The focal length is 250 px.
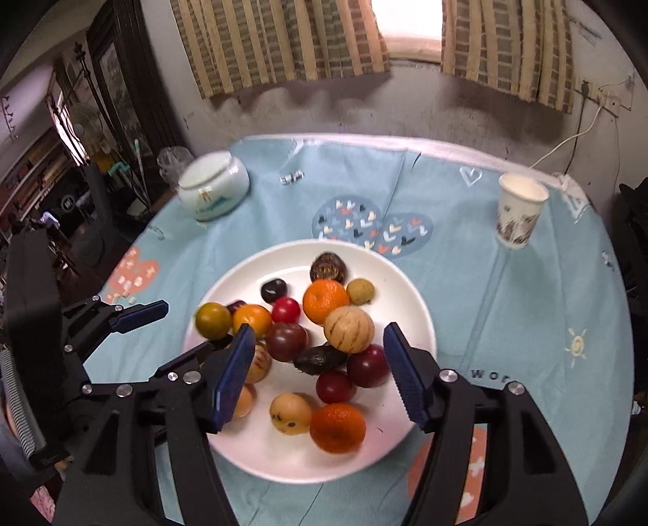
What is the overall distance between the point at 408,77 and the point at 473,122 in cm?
28.8

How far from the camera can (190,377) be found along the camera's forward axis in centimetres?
7.5

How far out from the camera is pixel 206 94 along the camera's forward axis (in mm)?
906

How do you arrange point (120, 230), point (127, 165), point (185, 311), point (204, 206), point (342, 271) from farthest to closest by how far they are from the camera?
point (120, 230)
point (127, 165)
point (204, 206)
point (185, 311)
point (342, 271)

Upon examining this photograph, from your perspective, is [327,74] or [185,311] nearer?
[185,311]

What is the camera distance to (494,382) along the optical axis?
179 mm

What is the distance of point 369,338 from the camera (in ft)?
0.629

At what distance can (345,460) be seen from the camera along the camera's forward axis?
0.506ft

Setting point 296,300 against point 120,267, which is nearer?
point 296,300

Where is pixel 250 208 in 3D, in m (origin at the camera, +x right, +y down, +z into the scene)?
(-0.120, -0.096, 0.406)

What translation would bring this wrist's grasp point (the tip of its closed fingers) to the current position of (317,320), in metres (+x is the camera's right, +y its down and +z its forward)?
(-0.005, 0.017, 0.104)

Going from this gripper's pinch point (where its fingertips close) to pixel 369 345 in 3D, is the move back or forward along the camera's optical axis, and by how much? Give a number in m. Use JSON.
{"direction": "forward", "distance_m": 0.067}

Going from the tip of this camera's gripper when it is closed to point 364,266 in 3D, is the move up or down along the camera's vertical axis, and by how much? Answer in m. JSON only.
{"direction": "up", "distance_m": 0.035}

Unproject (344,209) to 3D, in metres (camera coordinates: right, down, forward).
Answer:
(0.034, -0.082, 0.366)

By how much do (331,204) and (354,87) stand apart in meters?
0.712

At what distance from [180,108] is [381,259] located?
5.094 ft

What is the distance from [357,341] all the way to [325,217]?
0.719 ft

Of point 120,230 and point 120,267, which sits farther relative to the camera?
point 120,230

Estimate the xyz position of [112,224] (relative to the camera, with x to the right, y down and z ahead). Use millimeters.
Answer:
(-1657, -318, 1444)

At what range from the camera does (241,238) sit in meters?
0.364

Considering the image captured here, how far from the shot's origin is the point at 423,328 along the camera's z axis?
20.6 cm

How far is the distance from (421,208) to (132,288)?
19.52 inches

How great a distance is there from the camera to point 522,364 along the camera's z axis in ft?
0.583

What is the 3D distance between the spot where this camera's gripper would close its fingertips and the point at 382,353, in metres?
0.087

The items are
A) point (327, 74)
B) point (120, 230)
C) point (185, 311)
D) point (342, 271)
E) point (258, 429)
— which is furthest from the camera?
point (120, 230)

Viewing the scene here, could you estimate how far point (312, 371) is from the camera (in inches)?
7.80

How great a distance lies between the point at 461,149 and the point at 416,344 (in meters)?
0.408
